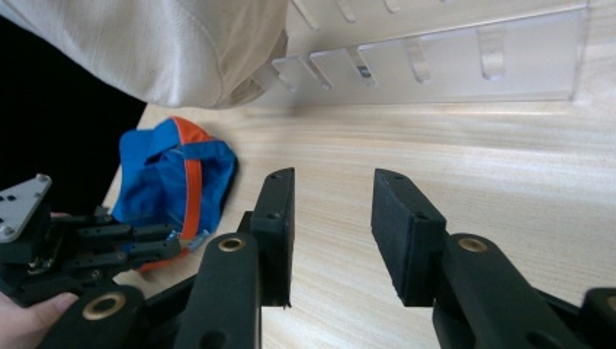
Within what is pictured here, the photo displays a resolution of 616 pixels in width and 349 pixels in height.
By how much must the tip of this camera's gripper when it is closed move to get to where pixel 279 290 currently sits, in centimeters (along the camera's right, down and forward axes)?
(-1.6, 2.2, -3.5)

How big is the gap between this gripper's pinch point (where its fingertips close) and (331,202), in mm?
135

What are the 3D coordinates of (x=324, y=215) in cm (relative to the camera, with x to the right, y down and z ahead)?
(1.3, 3.2, 24.6)

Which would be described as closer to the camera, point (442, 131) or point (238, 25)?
point (238, 25)

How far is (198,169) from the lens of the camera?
31.3 centimetres

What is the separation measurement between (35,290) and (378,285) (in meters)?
0.256

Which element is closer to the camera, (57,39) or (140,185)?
(57,39)

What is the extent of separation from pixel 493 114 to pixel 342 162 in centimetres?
10.9

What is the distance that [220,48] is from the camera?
16.1 cm

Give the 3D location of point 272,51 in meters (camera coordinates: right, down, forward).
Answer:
(-0.026, -0.092, 0.236)

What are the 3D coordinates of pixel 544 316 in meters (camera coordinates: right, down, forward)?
(0.038, 0.023, 0.050)

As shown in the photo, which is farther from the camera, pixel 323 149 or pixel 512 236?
pixel 323 149

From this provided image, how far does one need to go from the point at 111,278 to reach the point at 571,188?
0.330 metres

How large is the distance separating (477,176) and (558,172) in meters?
0.039

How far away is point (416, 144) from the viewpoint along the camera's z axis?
220 mm

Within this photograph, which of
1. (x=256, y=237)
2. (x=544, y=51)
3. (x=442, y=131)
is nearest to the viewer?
(x=256, y=237)

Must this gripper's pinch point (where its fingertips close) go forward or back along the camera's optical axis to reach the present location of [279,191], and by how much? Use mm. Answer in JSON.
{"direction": "back", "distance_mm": 24}

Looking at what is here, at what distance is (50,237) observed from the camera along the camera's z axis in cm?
26.8

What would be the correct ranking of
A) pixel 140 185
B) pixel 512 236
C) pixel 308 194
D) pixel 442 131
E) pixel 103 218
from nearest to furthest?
pixel 512 236 → pixel 442 131 → pixel 308 194 → pixel 103 218 → pixel 140 185

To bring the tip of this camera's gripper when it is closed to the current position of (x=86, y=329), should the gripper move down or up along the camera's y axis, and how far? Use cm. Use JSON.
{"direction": "down", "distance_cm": 1.8}

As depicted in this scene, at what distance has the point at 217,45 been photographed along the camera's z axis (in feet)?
0.519

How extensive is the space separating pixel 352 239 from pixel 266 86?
0.157m

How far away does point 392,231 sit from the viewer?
84mm

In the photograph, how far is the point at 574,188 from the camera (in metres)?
0.160

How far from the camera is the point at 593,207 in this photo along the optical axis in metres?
0.153

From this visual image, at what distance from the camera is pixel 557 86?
165mm

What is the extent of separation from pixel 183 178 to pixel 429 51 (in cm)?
26.0
